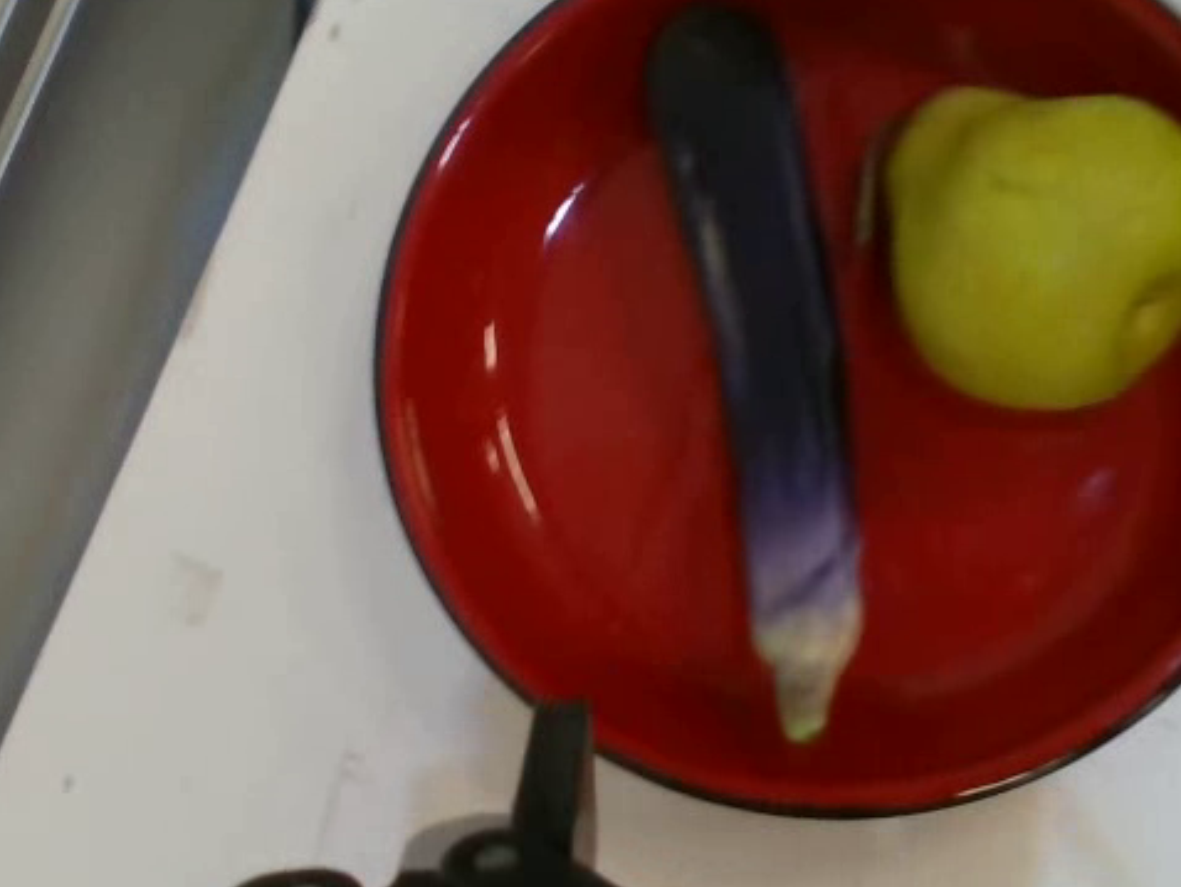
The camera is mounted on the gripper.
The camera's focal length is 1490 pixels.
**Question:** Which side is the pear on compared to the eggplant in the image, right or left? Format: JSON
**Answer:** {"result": "right"}

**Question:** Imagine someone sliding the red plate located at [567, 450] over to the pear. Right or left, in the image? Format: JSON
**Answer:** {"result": "right"}

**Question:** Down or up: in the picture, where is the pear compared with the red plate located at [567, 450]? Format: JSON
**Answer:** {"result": "up"}

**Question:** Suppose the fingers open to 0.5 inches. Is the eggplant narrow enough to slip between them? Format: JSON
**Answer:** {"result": false}

